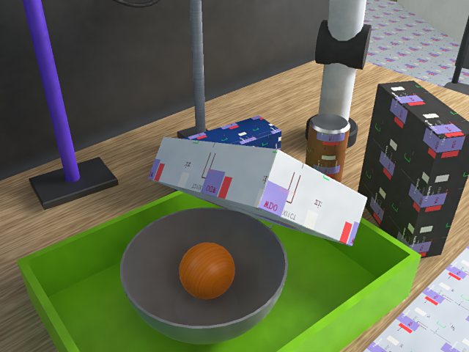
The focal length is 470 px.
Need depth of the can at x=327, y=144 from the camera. ~766 mm
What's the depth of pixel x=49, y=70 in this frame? ~706 mm
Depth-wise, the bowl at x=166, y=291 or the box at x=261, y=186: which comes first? the box
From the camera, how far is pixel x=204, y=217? ~654 mm
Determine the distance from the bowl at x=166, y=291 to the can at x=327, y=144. ~344 mm
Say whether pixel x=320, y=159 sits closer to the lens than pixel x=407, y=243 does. no
